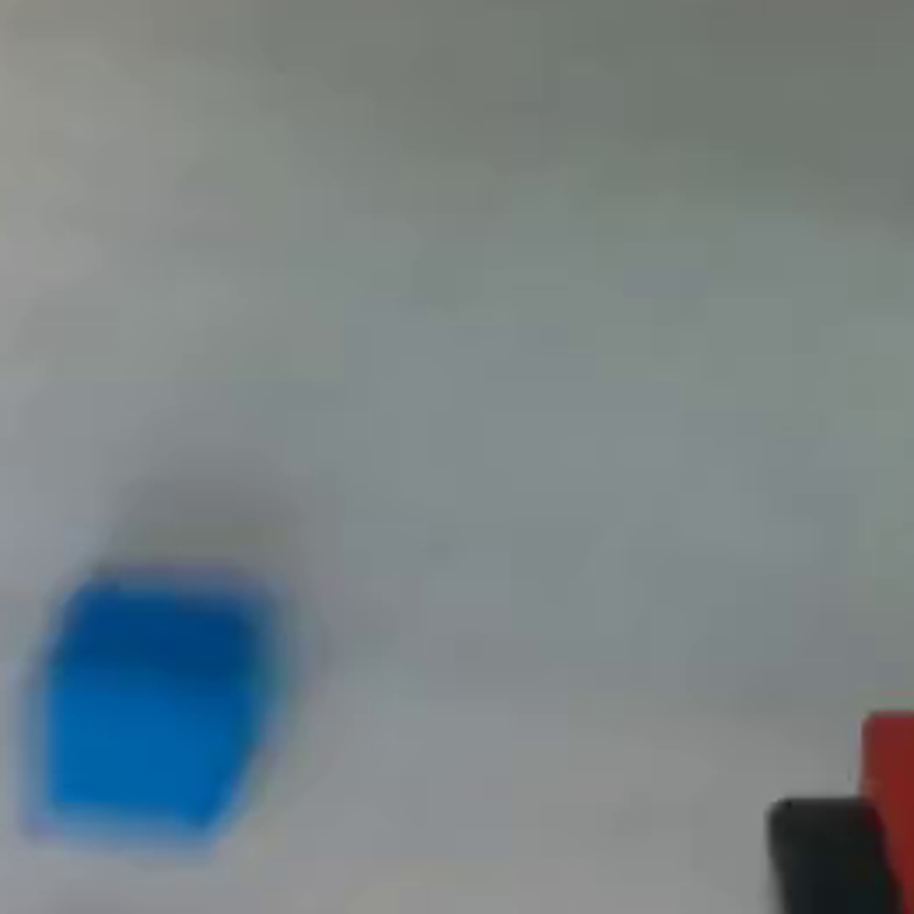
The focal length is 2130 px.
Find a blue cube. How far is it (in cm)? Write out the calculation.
Location: (159, 677)
Opposite edges: (144, 833), (164, 575)
Size in pixels = sqrt((164 - 144)**2 + (833 - 575)**2) = 259 px
Physical size ~ 3.5 cm
Distance from the camera = focal length * physical size / size in pixels = 2130 * 3.5 / 259 = 28.8 cm
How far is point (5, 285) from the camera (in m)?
0.28
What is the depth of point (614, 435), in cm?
29.1
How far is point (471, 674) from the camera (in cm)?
31.0
